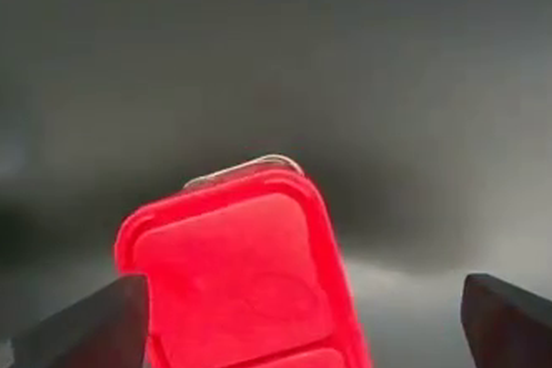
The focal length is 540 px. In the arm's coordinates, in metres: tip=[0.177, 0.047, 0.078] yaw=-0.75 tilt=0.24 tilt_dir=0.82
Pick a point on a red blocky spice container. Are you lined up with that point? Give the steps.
Red blocky spice container: at (251, 320)
Where the gripper would land: (305, 284)
Error right in the image ~ -0.012 m
Error up in the image ~ -0.008 m
Image right, in the arm's axes = (cos(yaw), sin(yaw)) = (cos(-0.75), sin(-0.75)) = (0.732, -0.682)
Image up, in the arm's axes = (-sin(yaw), cos(yaw)) = (0.682, 0.732)
Move = error right * image right + error up * image up = -0.012 * (0.732, -0.682) + (-0.008) * (0.682, 0.732) = (-0.014, 0.002) m
Goal = tip + move = (0.177, 0.047) + (-0.014, 0.002) = (0.163, 0.049) m
Length of the move = sqrt((-0.014)**2 + 0.002**2) = 0.014 m
Lined up (within 0.02 m)? 0.014 < 0.02, so yes
